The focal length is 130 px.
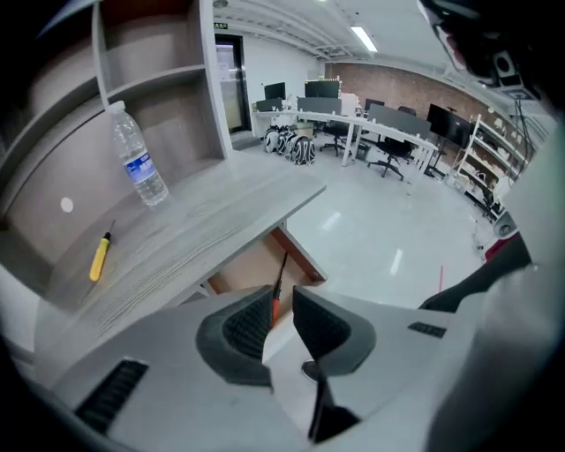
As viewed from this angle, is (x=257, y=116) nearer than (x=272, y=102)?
No

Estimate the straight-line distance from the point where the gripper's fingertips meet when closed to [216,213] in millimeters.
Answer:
150

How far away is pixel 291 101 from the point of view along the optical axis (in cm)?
196.7

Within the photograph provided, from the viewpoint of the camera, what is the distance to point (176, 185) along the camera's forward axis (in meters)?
0.252

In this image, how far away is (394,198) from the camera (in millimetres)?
1386

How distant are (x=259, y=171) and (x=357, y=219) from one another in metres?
1.171

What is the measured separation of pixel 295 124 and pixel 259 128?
109.1cm

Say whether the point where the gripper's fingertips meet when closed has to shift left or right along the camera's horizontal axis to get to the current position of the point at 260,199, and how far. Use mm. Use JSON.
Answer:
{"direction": "left", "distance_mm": 42}

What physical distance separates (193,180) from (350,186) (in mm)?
1713

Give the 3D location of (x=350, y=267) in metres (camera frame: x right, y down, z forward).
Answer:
(0.492, 0.314, 0.855)

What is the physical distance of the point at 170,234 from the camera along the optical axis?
16.1 cm

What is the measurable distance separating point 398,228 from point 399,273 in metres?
0.510

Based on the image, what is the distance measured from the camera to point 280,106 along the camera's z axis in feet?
6.905

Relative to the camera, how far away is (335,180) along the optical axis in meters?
1.647

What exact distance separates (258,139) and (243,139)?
36.1 cm

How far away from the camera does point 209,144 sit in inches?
14.74

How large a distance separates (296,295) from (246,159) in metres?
0.348

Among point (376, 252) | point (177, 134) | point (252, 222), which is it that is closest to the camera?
point (252, 222)

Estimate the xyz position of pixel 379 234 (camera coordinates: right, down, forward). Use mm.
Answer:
(872, 96, 1031)

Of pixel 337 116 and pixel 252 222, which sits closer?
pixel 252 222

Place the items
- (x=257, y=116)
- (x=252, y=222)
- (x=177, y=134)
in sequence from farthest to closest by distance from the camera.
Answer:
(x=257, y=116) → (x=177, y=134) → (x=252, y=222)

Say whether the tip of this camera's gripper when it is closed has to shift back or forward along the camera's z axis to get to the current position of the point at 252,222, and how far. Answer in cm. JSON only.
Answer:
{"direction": "forward", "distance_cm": 7.0}

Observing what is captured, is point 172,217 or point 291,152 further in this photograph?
point 291,152

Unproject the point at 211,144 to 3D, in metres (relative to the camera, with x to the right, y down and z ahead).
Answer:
(-0.229, -0.261, 0.368)

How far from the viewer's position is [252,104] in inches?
95.26

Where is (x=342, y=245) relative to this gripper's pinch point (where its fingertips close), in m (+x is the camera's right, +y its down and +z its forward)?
(0.474, 0.121, 0.871)

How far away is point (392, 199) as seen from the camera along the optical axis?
4.511 ft
